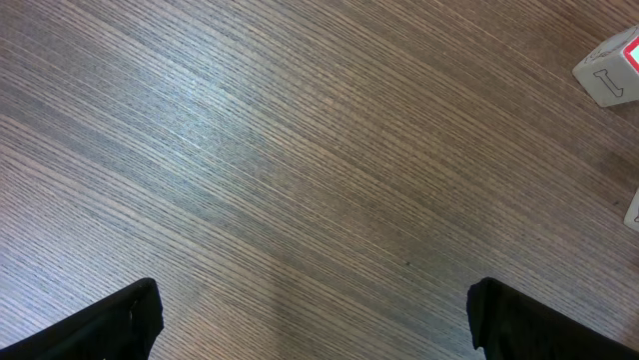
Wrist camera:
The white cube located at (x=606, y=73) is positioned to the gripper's right.
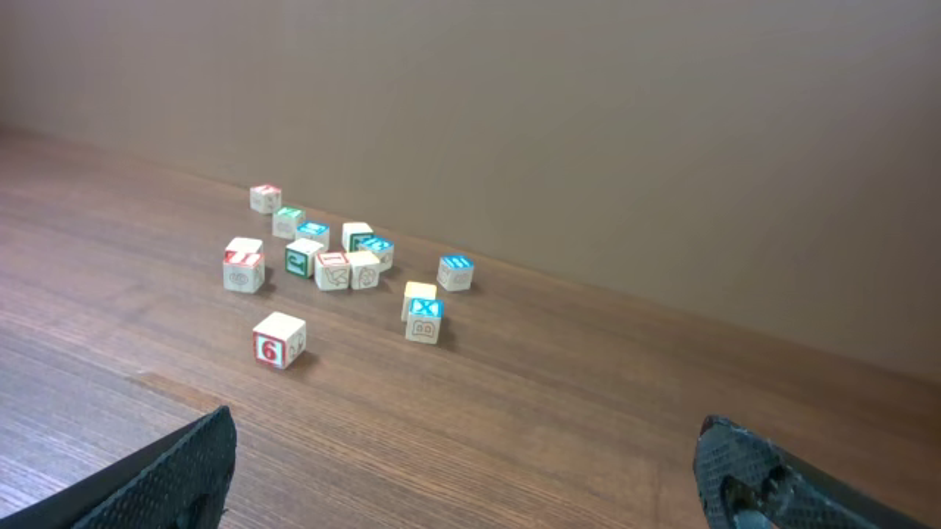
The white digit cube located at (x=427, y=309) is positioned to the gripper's left.
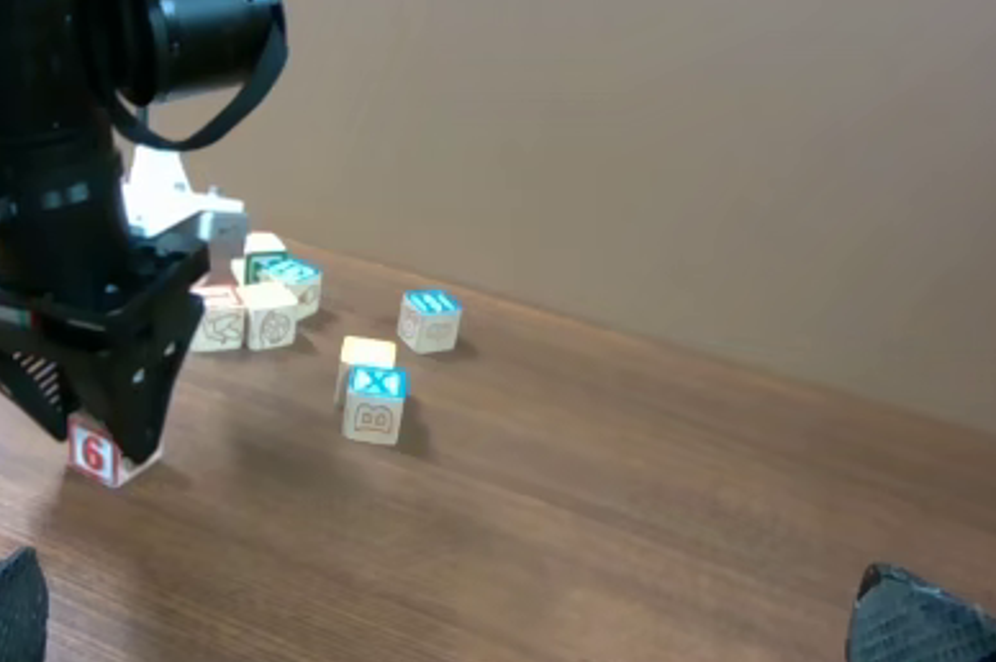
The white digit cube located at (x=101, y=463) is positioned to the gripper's left.
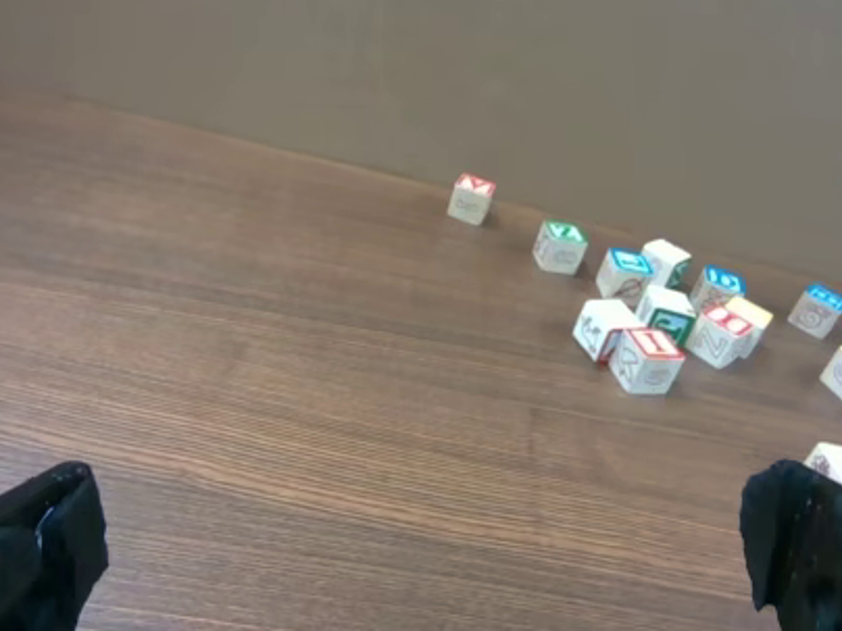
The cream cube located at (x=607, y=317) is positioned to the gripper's right.
